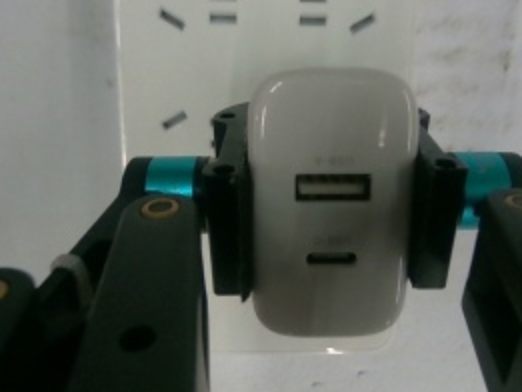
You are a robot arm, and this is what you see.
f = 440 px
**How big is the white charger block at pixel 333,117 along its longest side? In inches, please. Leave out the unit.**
2

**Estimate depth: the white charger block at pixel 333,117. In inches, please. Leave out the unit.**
3

